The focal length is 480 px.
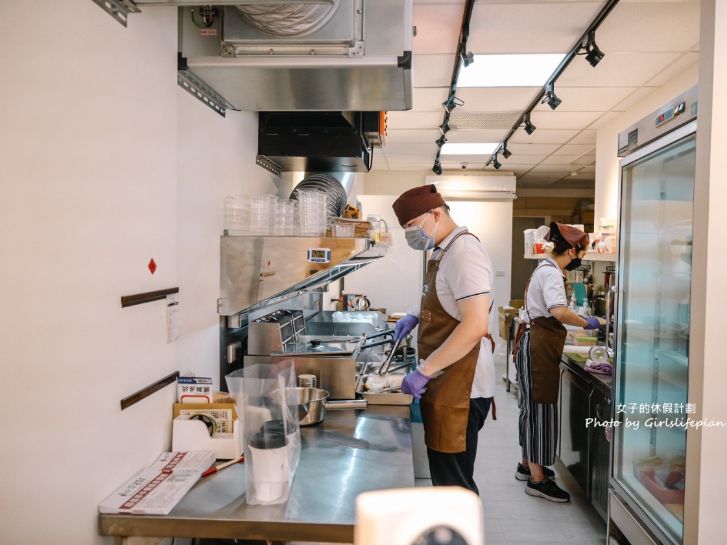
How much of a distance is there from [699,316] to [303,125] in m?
2.01

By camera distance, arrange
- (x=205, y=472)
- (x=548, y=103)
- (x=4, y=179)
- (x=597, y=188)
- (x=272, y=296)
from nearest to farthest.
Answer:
(x=4, y=179) < (x=205, y=472) < (x=272, y=296) < (x=548, y=103) < (x=597, y=188)

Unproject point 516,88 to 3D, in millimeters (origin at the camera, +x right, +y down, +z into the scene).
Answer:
(1207, -1451, 3780)

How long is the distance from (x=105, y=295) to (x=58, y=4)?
672 millimetres

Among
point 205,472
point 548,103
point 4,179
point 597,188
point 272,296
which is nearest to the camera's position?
point 4,179

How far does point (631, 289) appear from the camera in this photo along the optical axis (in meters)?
2.27

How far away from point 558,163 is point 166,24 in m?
6.31

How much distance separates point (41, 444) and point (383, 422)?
1.28 meters

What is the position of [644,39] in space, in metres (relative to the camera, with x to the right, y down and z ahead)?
(1.70, -1.41, 2.88)

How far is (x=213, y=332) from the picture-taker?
7.12 feet

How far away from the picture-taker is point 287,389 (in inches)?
60.7

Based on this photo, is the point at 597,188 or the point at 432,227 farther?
the point at 597,188

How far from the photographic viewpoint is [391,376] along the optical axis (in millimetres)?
2555

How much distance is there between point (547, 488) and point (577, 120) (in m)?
3.40

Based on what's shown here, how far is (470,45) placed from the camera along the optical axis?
9.93 ft

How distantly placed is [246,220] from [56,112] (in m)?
1.17

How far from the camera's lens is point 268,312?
2889mm

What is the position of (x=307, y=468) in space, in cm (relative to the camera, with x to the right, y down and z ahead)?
(-18, 64, 160)

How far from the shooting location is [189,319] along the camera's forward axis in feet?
6.29

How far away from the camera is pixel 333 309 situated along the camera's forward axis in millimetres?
5714

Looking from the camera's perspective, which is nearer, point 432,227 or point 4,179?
point 4,179

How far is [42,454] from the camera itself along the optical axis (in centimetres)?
106
